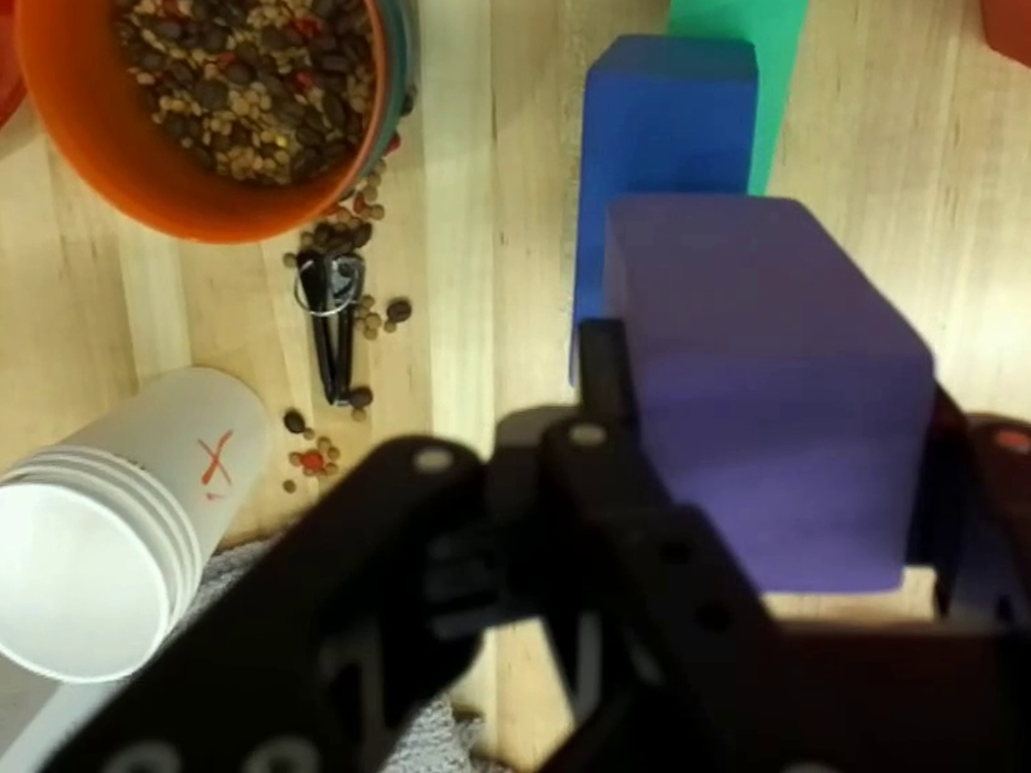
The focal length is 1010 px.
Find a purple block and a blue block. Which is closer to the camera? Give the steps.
Purple block: at (783, 363), depth ~ 12.7 cm
Blue block: at (666, 84), depth ~ 20.9 cm
Compare the depths: 12.7 < 20.9
Answer: purple block
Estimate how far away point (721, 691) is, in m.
0.07
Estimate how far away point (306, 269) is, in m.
0.40
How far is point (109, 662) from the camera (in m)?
0.34
